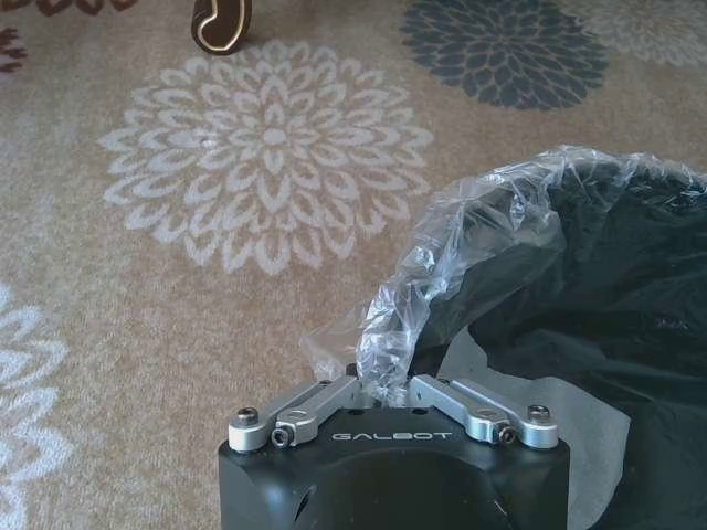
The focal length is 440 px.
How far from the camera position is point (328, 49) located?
72.0 cm

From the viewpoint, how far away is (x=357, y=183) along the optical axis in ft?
1.90

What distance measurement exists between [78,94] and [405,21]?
0.55 meters

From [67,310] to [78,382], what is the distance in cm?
8.3

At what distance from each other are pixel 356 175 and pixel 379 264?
0.464 feet

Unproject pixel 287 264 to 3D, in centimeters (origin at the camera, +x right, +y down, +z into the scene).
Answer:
(-7.9, -0.7, 50.9)

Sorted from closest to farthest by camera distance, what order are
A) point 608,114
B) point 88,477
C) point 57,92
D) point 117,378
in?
point 88,477 < point 117,378 < point 57,92 < point 608,114

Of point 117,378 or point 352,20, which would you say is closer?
point 117,378

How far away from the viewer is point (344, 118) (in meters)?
0.64

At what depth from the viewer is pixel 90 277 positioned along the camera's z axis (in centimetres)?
47.8

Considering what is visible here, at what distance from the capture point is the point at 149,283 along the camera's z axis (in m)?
0.48

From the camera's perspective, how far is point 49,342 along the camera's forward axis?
0.44 m

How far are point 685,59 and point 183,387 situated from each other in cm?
99.9

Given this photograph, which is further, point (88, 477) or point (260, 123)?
point (260, 123)

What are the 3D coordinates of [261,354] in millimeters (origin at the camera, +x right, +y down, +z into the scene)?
(-98, 88, 452)

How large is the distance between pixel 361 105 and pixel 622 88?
45.8 cm

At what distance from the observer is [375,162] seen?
602 millimetres

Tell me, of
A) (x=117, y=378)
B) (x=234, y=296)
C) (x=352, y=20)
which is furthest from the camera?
(x=352, y=20)

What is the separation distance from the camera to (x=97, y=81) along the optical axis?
2.077 feet

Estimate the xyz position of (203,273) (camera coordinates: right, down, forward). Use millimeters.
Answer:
(-172, 3, 493)

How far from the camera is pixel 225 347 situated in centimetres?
45.3

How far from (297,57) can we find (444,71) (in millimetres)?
242

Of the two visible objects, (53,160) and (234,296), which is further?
(53,160)
